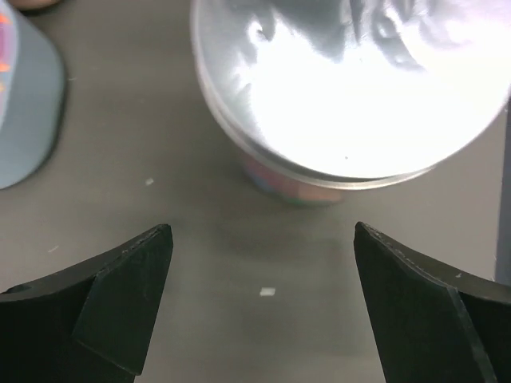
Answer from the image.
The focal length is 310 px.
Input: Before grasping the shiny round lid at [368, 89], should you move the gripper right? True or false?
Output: true
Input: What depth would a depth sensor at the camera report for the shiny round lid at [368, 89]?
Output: 7.4 cm
